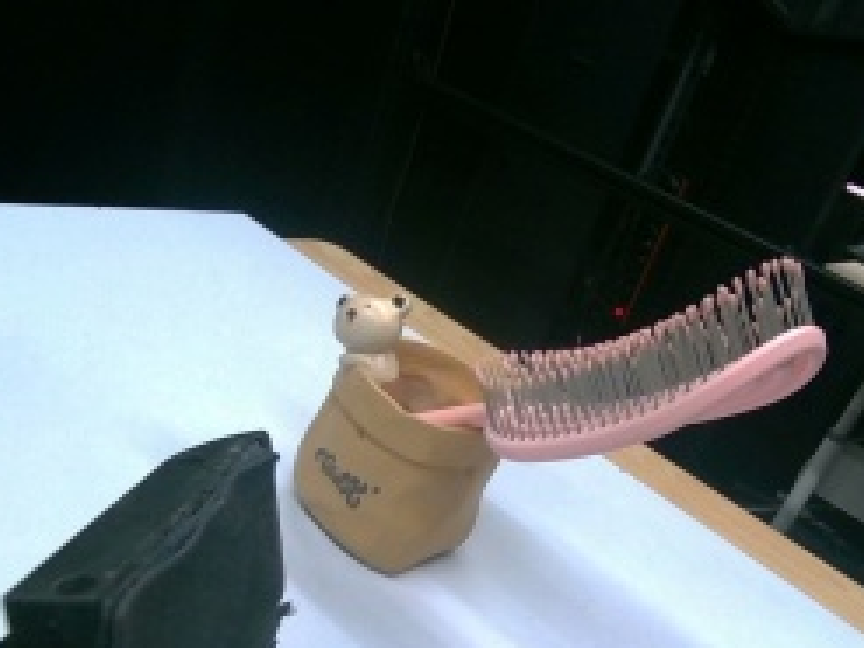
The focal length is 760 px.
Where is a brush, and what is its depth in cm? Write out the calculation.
Position in the image: (578, 401)
Endpoints: (486, 431), (810, 317)
Apparent size = √((810 - 486)² + (431 - 317)²) = 343 px
Physical size ≈ 10.8 cm
Depth = focal length × physical size / apparent size = 760 × 10.8 / 343 = 23.9 cm
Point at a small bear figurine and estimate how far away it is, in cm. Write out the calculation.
Position in the image: (369, 316)
Endpoints: (361, 369), (375, 300)
Apparent size = √((375 - 361)² + (369 - 300)²) = 70 px
Physical size ≈ 2.8 cm
Depth = focal length × physical size / apparent size = 760 × 2.8 / 70 = 30.4 cm
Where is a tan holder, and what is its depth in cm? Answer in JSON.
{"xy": [393, 474], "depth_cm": 30.2}
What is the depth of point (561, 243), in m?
1.634
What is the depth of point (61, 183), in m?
1.151
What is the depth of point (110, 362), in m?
0.383
